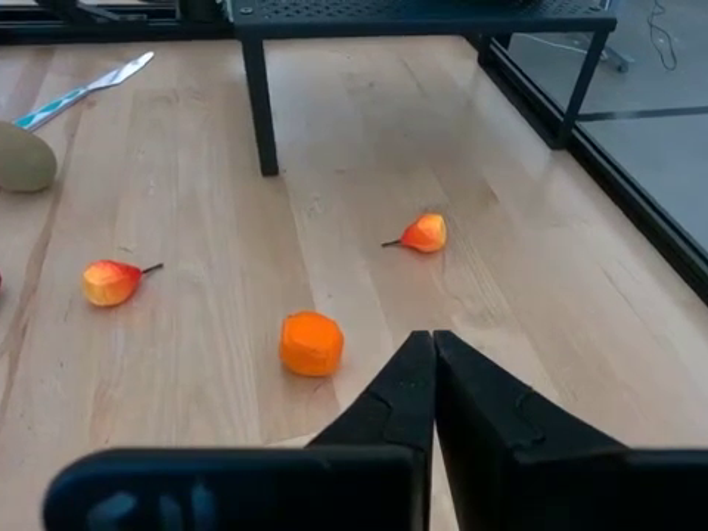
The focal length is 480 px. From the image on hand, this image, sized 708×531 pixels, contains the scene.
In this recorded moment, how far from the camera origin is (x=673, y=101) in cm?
246.3

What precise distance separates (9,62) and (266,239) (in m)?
0.430

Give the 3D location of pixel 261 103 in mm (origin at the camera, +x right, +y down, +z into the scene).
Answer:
(-74, -130, 389)

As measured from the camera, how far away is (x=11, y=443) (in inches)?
10.72

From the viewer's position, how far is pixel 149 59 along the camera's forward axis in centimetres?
59.3

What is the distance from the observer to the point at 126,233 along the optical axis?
1.272 feet

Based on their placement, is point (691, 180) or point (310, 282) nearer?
point (310, 282)

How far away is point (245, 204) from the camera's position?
418 mm

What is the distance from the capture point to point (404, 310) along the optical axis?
34.6 cm

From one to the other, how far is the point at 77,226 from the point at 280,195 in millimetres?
163

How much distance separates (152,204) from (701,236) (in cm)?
198.8

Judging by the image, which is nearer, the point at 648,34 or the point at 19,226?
the point at 19,226

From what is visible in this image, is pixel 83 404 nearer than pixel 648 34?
Yes

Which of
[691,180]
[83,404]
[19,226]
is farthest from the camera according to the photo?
[691,180]

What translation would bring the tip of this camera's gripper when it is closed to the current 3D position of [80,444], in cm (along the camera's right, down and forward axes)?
(-17.0, 8.1, 16.4)

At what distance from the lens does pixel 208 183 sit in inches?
17.16

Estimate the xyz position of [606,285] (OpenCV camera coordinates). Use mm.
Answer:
(204, 16, 369)

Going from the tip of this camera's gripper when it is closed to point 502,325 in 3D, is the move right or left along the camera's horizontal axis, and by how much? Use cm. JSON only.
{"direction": "right", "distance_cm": 9.1}

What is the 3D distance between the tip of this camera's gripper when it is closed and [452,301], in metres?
0.252

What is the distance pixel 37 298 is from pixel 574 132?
0.505 meters

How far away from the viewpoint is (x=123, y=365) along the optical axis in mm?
308

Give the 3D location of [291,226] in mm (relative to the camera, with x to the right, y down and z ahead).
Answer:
(-51, -32, 402)

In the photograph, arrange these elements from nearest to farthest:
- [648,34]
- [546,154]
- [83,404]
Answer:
[83,404]
[546,154]
[648,34]

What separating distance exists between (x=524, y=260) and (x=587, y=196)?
0.124m

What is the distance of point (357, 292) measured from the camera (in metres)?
0.355

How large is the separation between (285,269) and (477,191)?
20.0 cm

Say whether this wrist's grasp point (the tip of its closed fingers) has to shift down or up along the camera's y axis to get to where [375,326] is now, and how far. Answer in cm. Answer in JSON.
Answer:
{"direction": "down", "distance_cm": 2.4}
